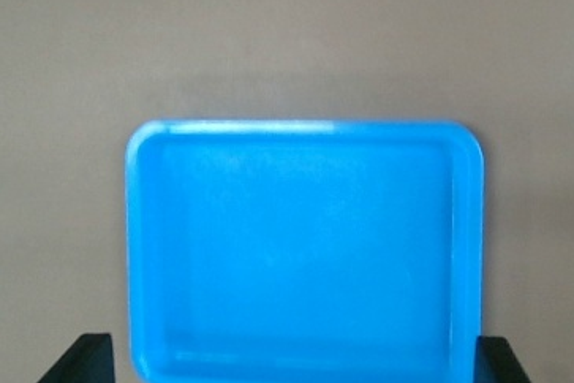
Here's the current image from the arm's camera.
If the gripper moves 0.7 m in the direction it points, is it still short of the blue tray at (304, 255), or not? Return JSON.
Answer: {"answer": false}
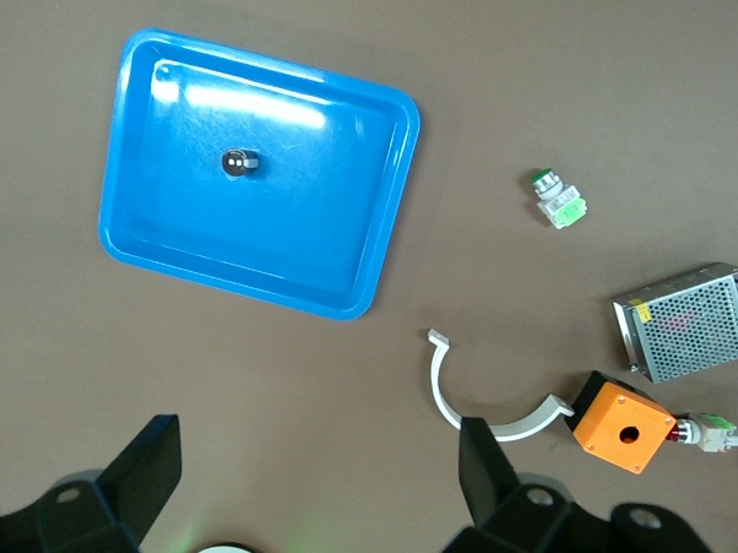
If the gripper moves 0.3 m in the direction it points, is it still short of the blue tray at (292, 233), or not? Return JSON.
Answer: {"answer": true}
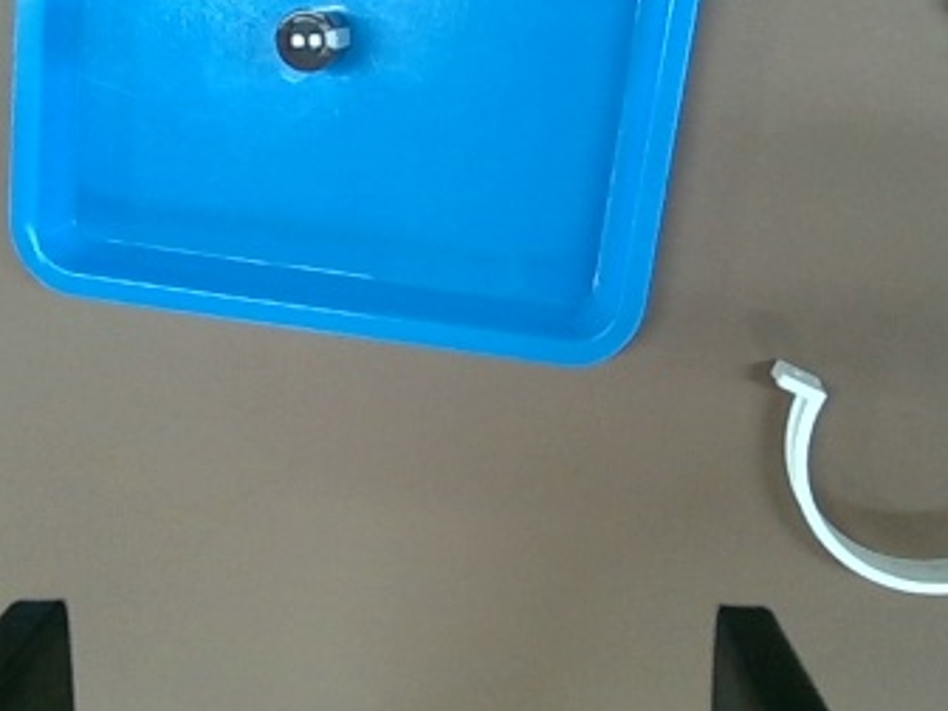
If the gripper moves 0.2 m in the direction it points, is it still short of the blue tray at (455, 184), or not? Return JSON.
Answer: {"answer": true}
